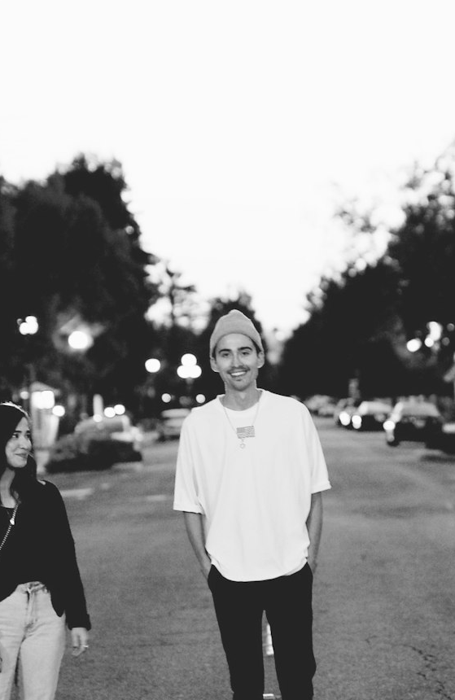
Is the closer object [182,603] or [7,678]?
[7,678]

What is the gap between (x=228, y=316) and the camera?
6147mm

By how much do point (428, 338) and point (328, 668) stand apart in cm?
5876

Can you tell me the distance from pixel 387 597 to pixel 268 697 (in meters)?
4.71

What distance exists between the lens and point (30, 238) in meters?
55.9

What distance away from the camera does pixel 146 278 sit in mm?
78000

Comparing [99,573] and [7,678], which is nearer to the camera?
[7,678]

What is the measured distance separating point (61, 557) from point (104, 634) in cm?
584

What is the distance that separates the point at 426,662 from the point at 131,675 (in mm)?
1926

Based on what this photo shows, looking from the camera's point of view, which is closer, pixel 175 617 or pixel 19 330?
pixel 175 617

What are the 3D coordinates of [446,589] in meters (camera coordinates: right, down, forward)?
(2.01, 2.20, 13.78)

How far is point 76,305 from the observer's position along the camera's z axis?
185ft

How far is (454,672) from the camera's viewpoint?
9.41 m

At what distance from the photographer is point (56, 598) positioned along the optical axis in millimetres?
5796

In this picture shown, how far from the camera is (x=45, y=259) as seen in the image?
5602 cm

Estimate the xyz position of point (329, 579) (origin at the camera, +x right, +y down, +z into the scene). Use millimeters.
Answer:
(991, 2241, 14660)

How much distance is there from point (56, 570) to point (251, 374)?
3.51ft

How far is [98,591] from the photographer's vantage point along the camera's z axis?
561 inches

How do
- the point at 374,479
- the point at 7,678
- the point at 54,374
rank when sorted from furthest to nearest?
the point at 54,374, the point at 374,479, the point at 7,678

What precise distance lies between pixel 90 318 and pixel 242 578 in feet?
171

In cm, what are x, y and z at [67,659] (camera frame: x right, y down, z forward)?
(-108, 210, 1021)

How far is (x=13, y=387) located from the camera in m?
45.2

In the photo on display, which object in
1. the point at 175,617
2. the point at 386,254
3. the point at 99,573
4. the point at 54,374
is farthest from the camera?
the point at 386,254
